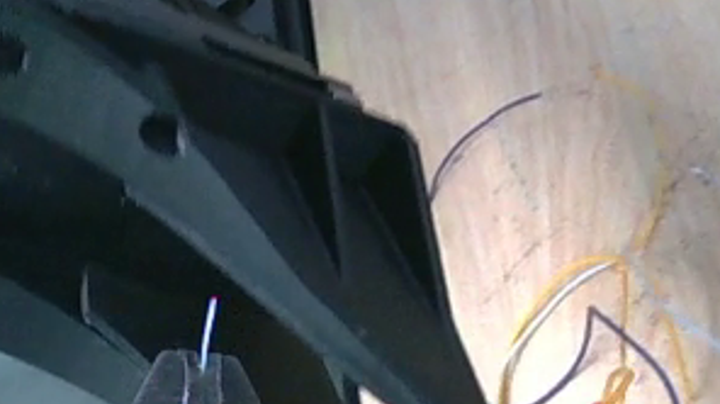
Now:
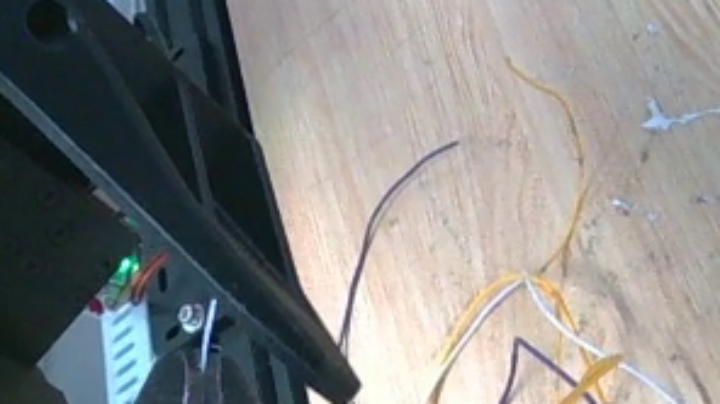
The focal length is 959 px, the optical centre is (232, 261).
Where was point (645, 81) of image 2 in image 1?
out of view
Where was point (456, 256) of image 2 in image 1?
[521, 202]
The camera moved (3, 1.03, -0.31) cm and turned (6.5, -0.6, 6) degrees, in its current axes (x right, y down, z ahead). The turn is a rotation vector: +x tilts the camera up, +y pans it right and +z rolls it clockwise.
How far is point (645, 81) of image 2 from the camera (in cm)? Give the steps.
In image 1: out of view, so can't triangulate
Estimated depth ≈ 36.0 cm
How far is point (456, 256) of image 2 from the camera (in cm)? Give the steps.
In image 1: (521, 202)
Lens distortion: small
Without the rotation = (521, 202) rotated by (-6.5, 0.6, -6) degrees = (529, 280)
Disparity in x = 529 - 456 = 73 px
Pixels from centre = 529 - 232 = 297 px
Depth = (focal length * move right - pixels from centre * move ahead) / disparity = (959 * 3 - 297 * (-0.31)) / 73 = (2877 - (-92.07)) / 73 = 2969.07 / 73 = 40.7 cm
